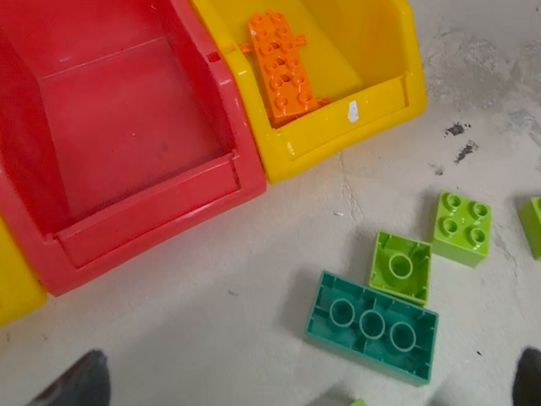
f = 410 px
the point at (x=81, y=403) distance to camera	9.1 cm
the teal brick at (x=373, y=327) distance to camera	22.5 cm
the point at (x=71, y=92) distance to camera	31.0 cm
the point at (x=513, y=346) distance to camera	23.2 cm
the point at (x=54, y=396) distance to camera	8.6 cm
